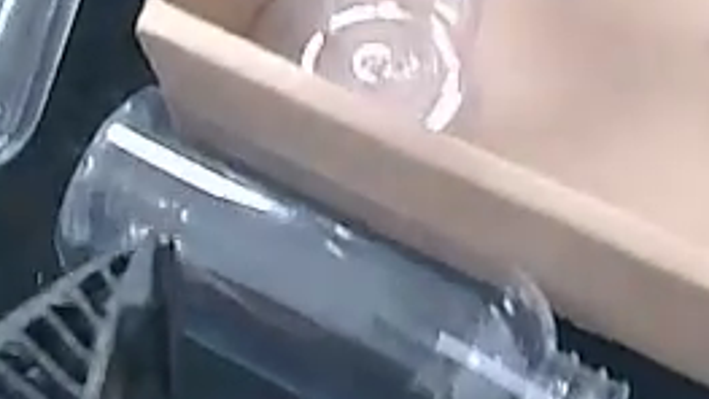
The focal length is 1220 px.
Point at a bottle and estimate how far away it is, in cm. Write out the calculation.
Position in the image: (311, 305)
Opposite edges: (296, 395), (379, 237)
Size in the image = sqrt((379 - 296)^2 + (395 - 237)^2) = 178 px
True size: about 3.9 cm
Depth = focal length * true size / size in the image = 1220 * 3.9 / 178 = 26.7 cm
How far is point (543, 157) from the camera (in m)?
0.273
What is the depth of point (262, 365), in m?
0.257
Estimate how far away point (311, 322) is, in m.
0.246
